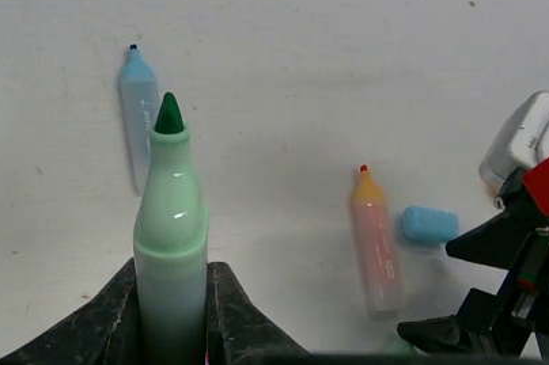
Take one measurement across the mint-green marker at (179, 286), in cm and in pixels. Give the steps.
Physical size ≈ 1.4 cm
Opposite edges: (137, 286), (205, 286)
Size in pixels = 205 - 137 = 68 px
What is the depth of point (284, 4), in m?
0.413
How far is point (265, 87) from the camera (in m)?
0.386
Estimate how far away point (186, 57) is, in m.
0.374
